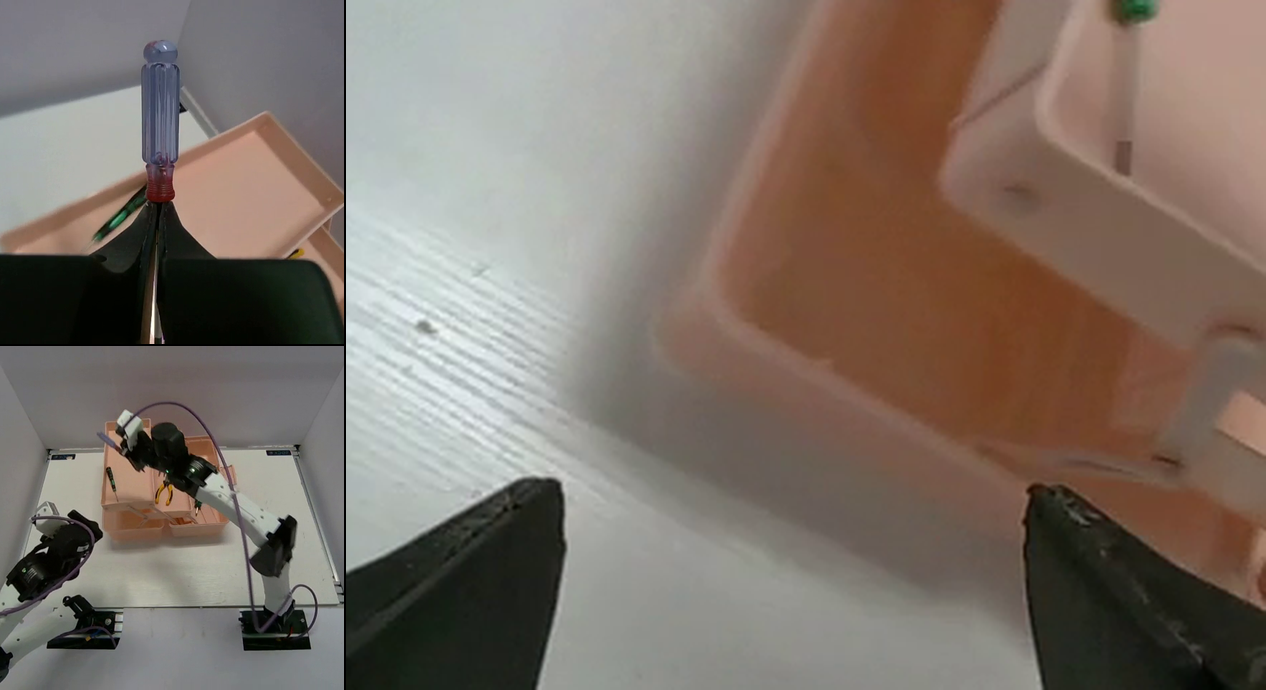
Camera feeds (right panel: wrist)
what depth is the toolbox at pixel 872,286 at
About 46.0 centimeters
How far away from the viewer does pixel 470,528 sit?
About 11.7 centimeters
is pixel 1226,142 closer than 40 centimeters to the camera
Yes
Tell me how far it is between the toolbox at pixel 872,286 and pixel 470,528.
About 35.3 centimeters
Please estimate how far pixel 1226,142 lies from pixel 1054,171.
About 9.4 centimeters
